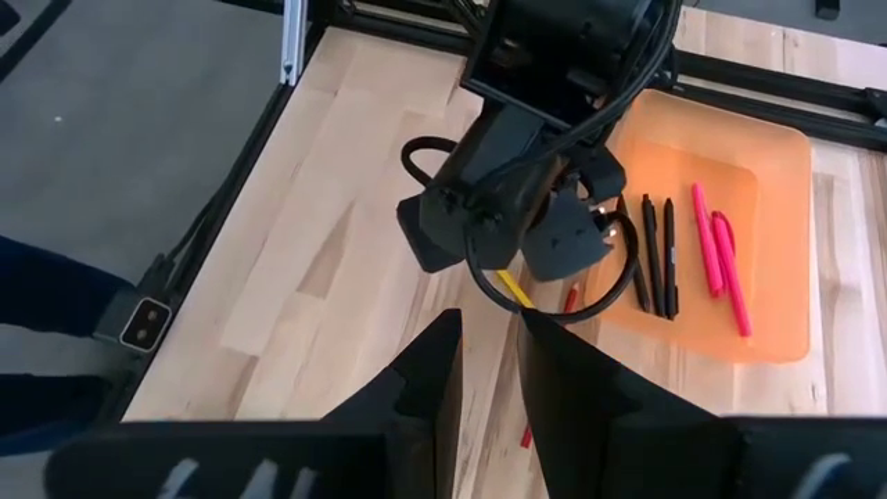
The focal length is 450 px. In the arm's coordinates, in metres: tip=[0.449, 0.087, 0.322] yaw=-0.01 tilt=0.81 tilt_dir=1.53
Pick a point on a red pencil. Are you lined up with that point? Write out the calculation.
Red pencil: at (574, 289)
Where the gripper would land if lowered straight down: (452, 429)
Offset right in the image: about 0.128 m
Offset up in the image: about 0.137 m
Image right, in the arm's axes = (cos(yaw), sin(yaw)) = (cos(-0.01), sin(-0.01)) = (1.000, -0.010)
Image up, in the arm's axes = (-sin(yaw), cos(yaw)) = (0.010, 1.000)
Move = offset right * image right + offset up * image up = 0.128 * (1.000, -0.010) + 0.137 * (0.010, 1.000) = (0.129, 0.136) m
Target = tip + move = (0.449, 0.087) + (0.129, 0.136) = (0.578, 0.223) m
Distance to move = sqrt(0.129^2 + 0.136^2) = 0.187 m
Lined up (within 0.02 m)? 0.187 >= 0.02, so no
